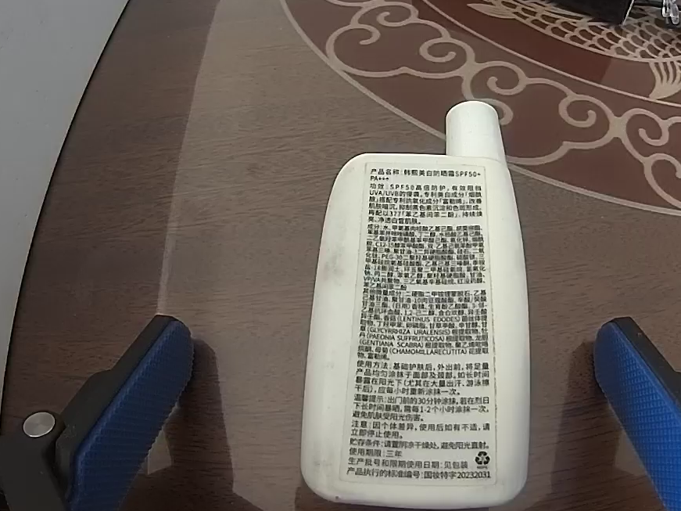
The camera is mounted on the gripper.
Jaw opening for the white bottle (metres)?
Roughly 0.05 meters.
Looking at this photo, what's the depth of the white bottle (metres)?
The white bottle sits about 0.10 meters away.
